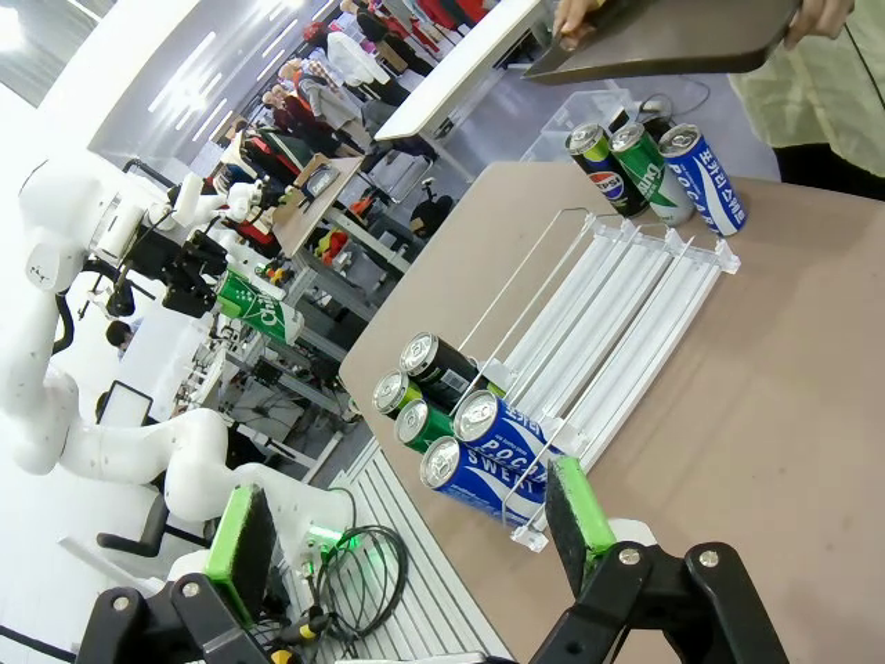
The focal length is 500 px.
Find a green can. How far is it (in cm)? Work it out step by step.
Location: (419, 425)
Opposite edges: (411, 449), (435, 408)
Apparent span = √((435 - 411)² + (449 - 408)²) = 48 px
True span ≈ 4.9 cm
Distance from the camera = focal length × true span / apparent span = 500 × 4.9 / 48 = 51.0 cm
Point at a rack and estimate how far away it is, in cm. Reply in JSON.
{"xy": [578, 370], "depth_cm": 57.4}
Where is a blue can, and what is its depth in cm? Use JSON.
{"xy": [490, 428], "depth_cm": 43.3}
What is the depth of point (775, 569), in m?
0.304
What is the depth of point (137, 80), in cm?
330.6
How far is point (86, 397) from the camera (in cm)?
276.9
